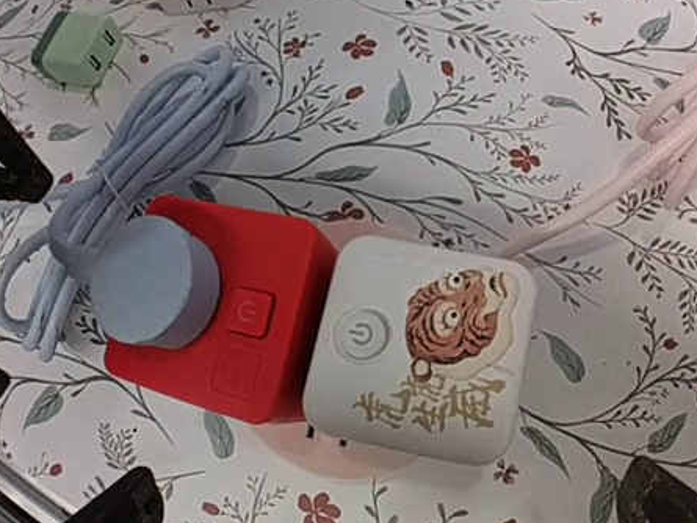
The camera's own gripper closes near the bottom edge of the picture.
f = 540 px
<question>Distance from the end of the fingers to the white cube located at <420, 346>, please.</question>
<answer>1.9 in</answer>
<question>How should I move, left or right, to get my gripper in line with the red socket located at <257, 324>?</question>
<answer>left</answer>
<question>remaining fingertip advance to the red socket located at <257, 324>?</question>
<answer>2.1 in</answer>
